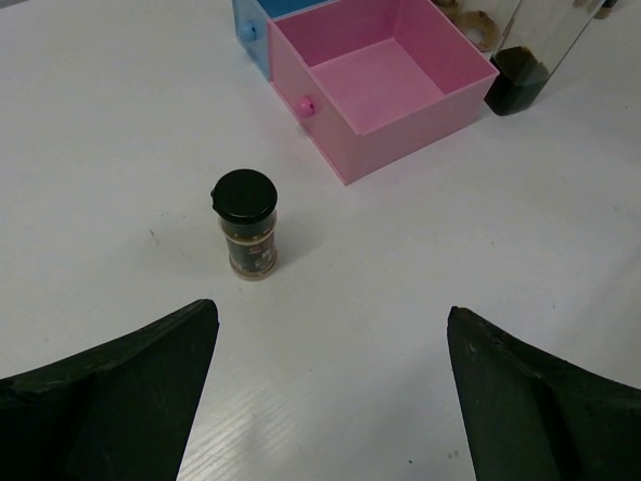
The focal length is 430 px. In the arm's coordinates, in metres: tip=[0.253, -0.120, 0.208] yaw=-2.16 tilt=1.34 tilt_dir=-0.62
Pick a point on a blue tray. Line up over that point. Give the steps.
Blue tray: pixel (257, 20)
Where the gripper would land: (305, 397)
Offset right in the picture ≈ -0.066 m
Offset up in the picture ≈ 0.327 m
Picture right, in the arm's axes = (cos(yaw), sin(yaw)) = (cos(-2.16), sin(-2.16)) = (-0.556, -0.831)
Picture up, in the arm's axes = (-sin(yaw), cos(yaw)) = (0.831, -0.556)
Move = offset right × picture right + offset up × picture up = -0.066 × (-0.556, -0.831) + 0.327 × (0.831, -0.556) = (0.308, -0.127) m
New position = tip + move = (0.253, -0.120) + (0.308, -0.127) = (0.561, -0.247) m
Length of the move = √(0.308² + (-0.127)²) = 0.333 m
Lined up before the move (within 0.02 m)? 0.333 ≥ 0.02, so no
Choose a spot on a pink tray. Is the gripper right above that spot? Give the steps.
Pink tray: pixel (325, 125)
Where the gripper would land: (305, 397)
Offset right in the picture ≈ 0.004 m
Offset up in the picture ≈ 0.229 m
Picture right, in the arm's axes = (cos(yaw), sin(yaw)) = (cos(-2.16), sin(-2.16)) = (-0.556, -0.831)
Picture up, in the arm's axes = (-sin(yaw), cos(yaw)) = (0.831, -0.556)
Move = offset right × picture right + offset up × picture up = 0.004 × (-0.556, -0.831) + 0.229 × (0.831, -0.556) = (0.188, -0.131) m
New position = tip + move = (0.253, -0.120) + (0.188, -0.131) = (0.441, -0.251) m
Length of the move = √(0.188² + (-0.131)²) = 0.229 m
Lined up (within 0.02 m)? 0.229 ≥ 0.02, so no
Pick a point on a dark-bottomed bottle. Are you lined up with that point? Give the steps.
Dark-bottomed bottle: pixel (516, 81)
Where the gripper would land: (305, 397)
Offset right in the picture ≈ 0.197 m
Offset up in the picture ≈ 0.308 m
Picture right, in the arm's axes = (cos(yaw), sin(yaw)) = (cos(-2.16), sin(-2.16)) = (-0.556, -0.831)
Picture up, in the arm's axes = (-sin(yaw), cos(yaw)) = (0.831, -0.556)
Move = offset right × picture right + offset up × picture up = 0.197 × (-0.556, -0.831) + 0.308 × (0.831, -0.556) = (0.146, -0.335) m
New position = tip + move = (0.253, -0.120) + (0.146, -0.335) = (0.399, -0.455) m
Length of the move = √(0.146² + (-0.335)²) = 0.365 m
Lined up (within 0.02 m)? 0.365 ≥ 0.02, so no
